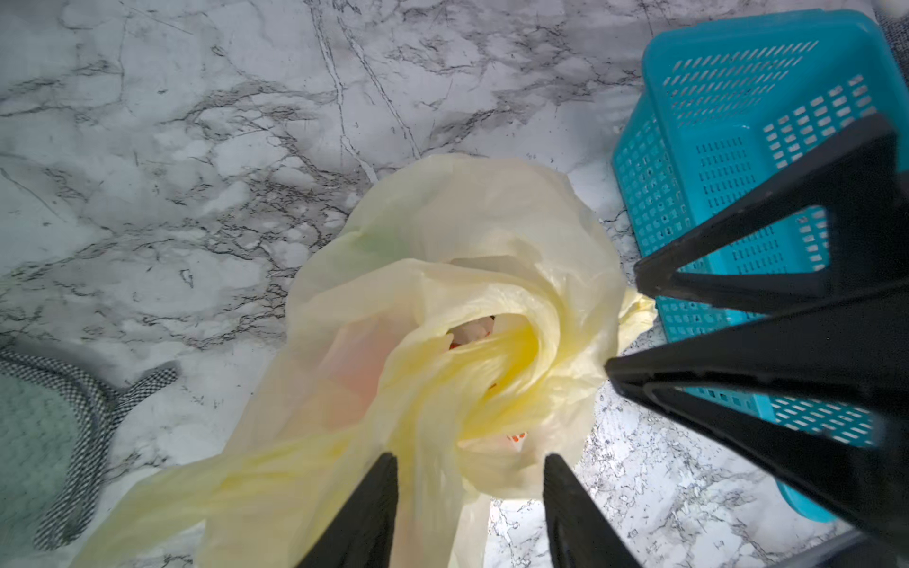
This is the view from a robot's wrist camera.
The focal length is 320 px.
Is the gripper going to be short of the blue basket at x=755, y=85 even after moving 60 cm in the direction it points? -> Nope
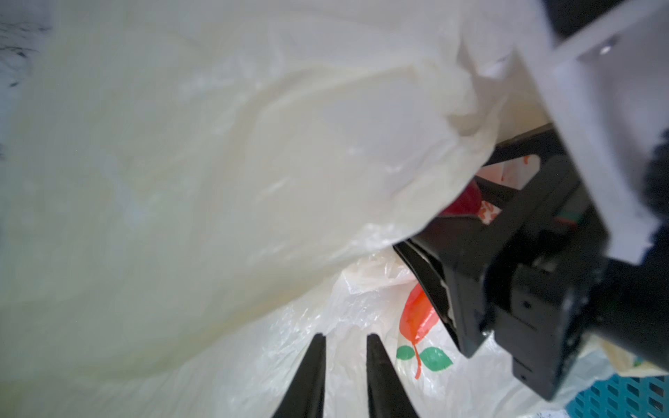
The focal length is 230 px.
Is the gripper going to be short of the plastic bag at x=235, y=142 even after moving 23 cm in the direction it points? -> Nope
